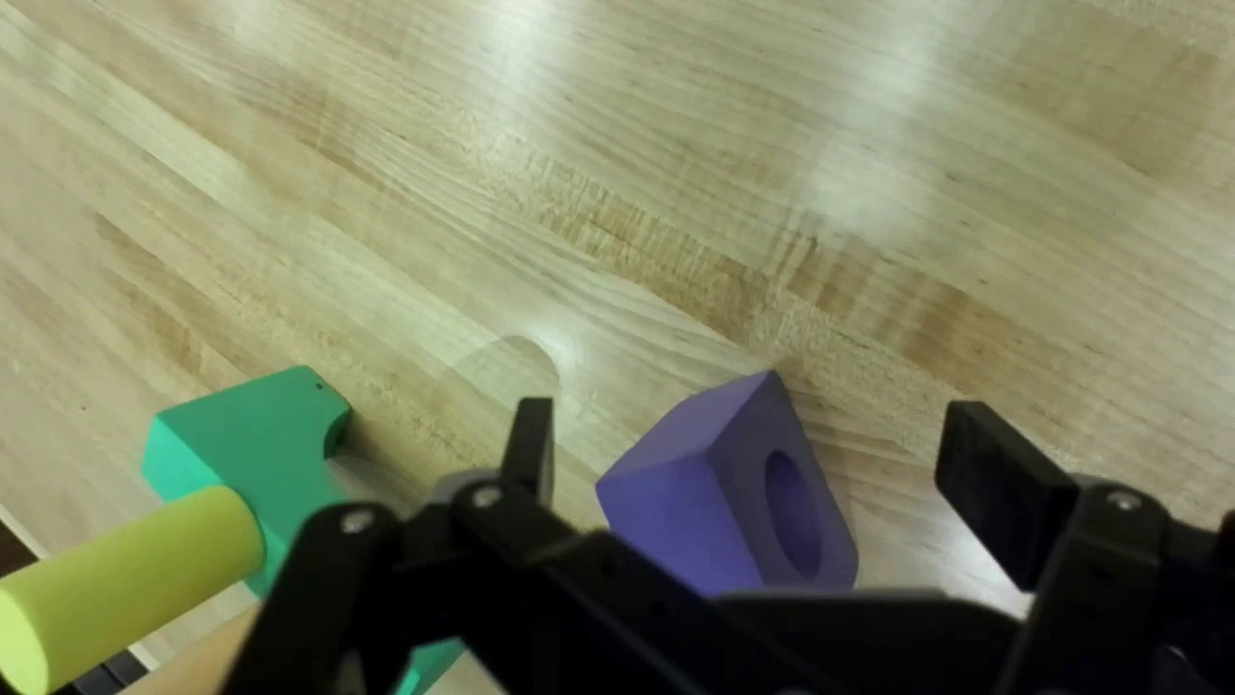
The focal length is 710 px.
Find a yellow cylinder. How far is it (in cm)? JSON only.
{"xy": [104, 592], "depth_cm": 22.3}
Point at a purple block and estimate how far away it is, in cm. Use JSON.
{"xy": [714, 495], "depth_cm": 18.0}
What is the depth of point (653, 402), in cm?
27.1
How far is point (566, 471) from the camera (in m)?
0.30
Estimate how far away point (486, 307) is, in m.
0.29
